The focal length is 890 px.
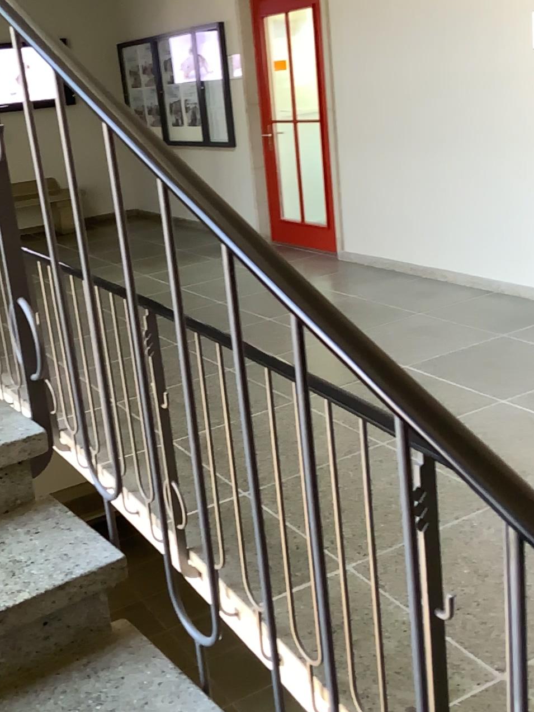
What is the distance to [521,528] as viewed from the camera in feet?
2.88

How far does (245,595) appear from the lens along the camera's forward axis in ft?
9.07

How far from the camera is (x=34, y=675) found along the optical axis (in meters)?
1.56

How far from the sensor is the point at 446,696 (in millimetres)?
1851

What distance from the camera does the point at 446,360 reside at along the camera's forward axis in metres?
4.60

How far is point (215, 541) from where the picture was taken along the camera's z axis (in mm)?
2783

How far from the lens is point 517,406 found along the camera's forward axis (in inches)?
159

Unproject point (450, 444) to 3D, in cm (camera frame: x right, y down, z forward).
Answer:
(19, 9, 95)

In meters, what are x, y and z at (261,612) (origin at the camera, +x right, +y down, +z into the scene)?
(-0.02, 0.75, 2.64)

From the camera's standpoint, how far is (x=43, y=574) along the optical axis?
159cm

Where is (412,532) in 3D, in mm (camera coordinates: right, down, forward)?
(190, 231, 1187)

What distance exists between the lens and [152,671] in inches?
61.2
